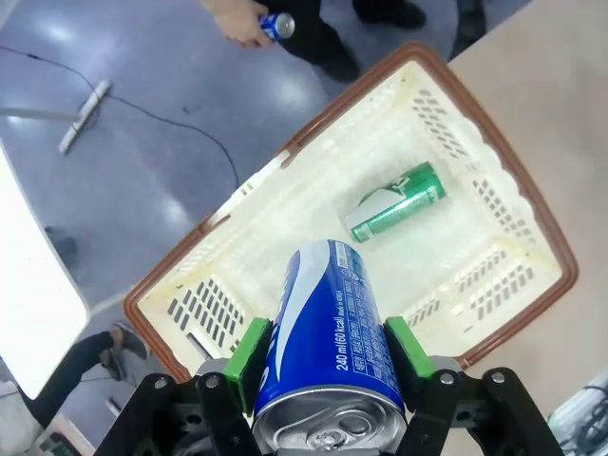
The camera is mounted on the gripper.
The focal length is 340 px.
If this were one lens of a stereo pair, which would show the smaller disparity between left and right images: the blue can near (328, 356) or the green can near (398, 201)?
The green can.
To grab the basket near (513, 185), should the gripper move toward the right or left side of the image?
Right.
Splitting the image down the middle and listing items per half, on which half's list, right or left, does the green can near (398, 201) appear?
Right.
